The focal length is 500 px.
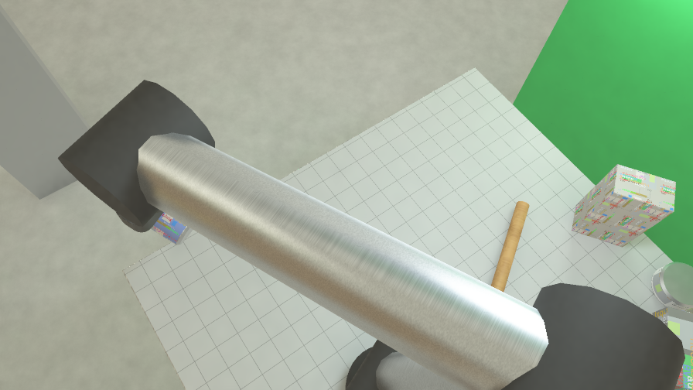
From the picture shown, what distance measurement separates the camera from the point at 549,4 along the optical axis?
243.1 cm

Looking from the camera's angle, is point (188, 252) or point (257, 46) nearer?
point (188, 252)

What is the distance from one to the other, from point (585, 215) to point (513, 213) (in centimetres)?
12.7

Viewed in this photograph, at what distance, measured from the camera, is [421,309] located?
361mm

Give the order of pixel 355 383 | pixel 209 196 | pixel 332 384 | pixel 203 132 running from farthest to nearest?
pixel 332 384
pixel 355 383
pixel 203 132
pixel 209 196

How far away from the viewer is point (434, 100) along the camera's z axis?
3.645 ft

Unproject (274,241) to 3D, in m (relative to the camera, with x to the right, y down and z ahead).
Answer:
(-0.058, 0.037, 0.410)

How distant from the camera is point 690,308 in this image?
2.917 feet

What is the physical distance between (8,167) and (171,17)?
1014 millimetres

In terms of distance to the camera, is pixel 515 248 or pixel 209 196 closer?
pixel 209 196

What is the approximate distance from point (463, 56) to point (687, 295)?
1.59m

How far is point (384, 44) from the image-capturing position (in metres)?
2.28

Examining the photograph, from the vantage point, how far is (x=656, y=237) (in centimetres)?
136.7

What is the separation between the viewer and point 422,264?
38.3 centimetres

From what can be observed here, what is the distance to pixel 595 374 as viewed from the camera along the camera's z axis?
1.020ft

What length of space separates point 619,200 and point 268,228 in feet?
2.23

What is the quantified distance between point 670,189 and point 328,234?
710 mm

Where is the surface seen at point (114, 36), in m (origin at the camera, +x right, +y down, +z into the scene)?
(-1.033, -0.706, 2.248)

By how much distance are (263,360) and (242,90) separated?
4.944 feet

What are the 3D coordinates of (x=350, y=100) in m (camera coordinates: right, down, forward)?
(0.018, -0.398, 2.132)

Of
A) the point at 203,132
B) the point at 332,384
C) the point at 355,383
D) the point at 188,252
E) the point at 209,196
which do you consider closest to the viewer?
the point at 209,196

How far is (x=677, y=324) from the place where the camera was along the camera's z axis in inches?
32.45
